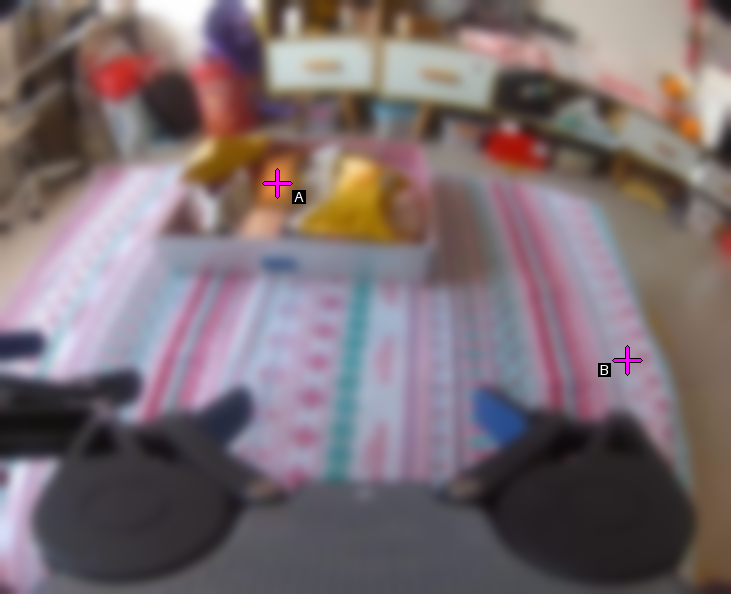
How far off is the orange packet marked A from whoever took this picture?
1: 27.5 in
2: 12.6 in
2
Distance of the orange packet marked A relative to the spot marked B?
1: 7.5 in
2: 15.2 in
2
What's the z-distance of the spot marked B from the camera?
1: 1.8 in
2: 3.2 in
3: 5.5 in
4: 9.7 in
4
